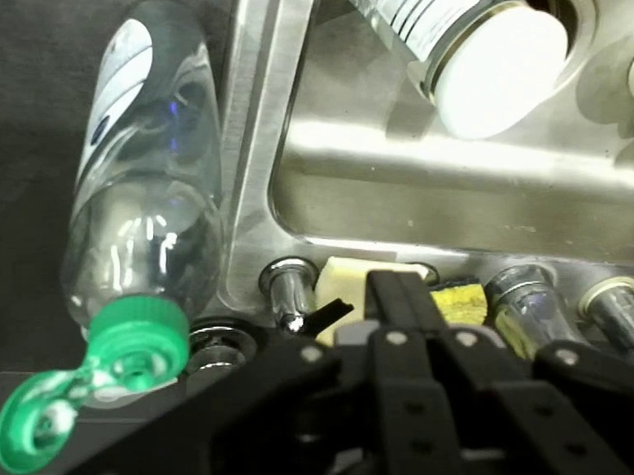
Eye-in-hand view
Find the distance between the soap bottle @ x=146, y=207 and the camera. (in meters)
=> 0.19
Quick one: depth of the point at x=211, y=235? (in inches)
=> 8
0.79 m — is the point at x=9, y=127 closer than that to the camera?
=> yes
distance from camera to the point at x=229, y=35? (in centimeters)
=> 34
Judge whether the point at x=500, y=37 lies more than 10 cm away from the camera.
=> yes
